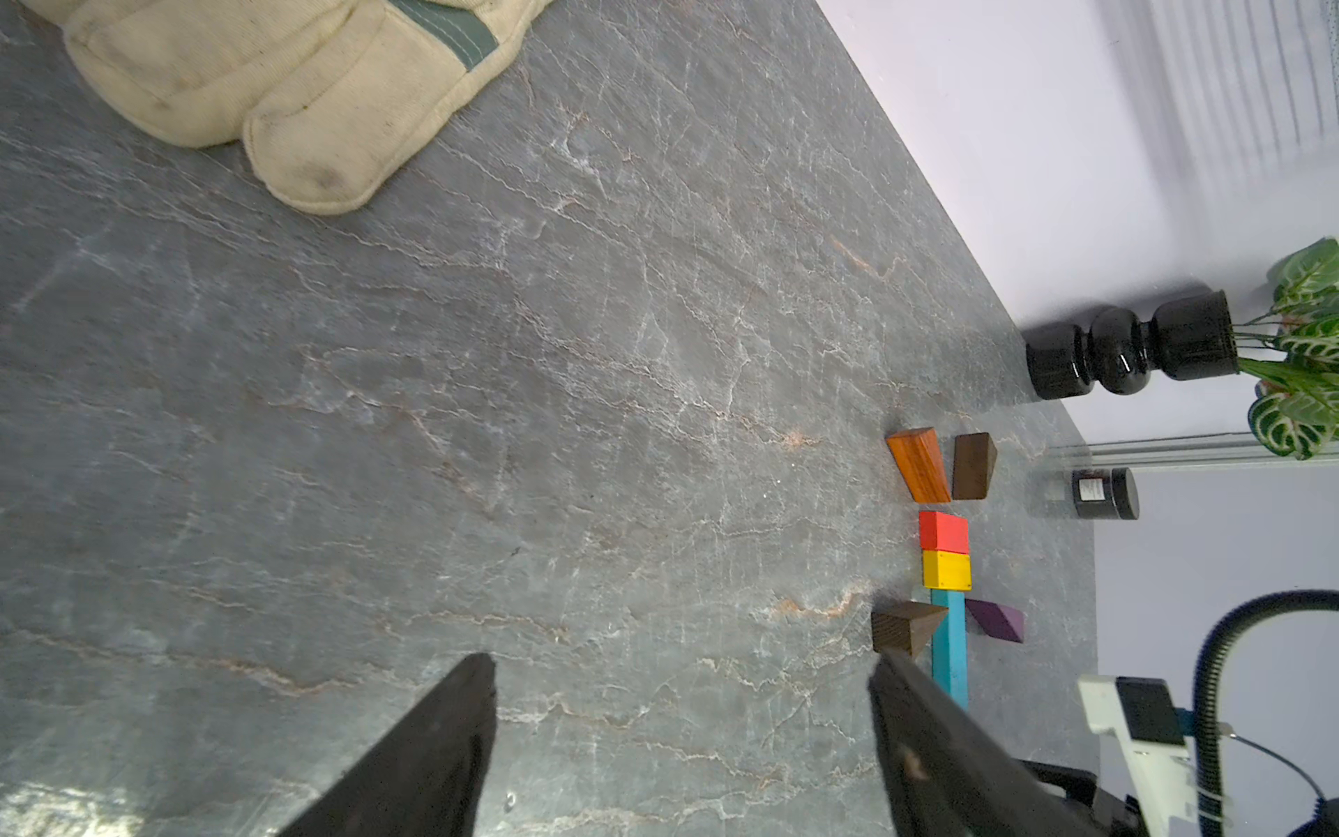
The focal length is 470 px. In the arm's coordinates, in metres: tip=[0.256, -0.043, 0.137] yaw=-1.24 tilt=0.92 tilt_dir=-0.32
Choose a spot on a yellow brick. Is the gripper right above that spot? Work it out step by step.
Yellow brick: pixel (946, 565)
Going straight down, the gripper lands at: (483, 602)
Error right in the image: about 0.368 m
Error up in the image: about -0.004 m
Image right, in the arm's axes = (cos(yaw), sin(yaw)) = (cos(-1.24), sin(-1.24)) = (0.325, -0.946)
Image up, in the arm's axes = (-sin(yaw), cos(yaw)) = (0.946, 0.325)
Move = error right * image right + error up * image up = 0.368 * (0.325, -0.946) + (-0.004) * (0.946, 0.325) = (0.116, -0.349) m
Target = tip + move = (0.256, -0.043) + (0.116, -0.349) = (0.372, -0.392) m
Distance to move = sqrt(0.116^2 + (-0.349)^2) = 0.368 m
Lined up (within 0.02 m)? 0.368 >= 0.02, so no
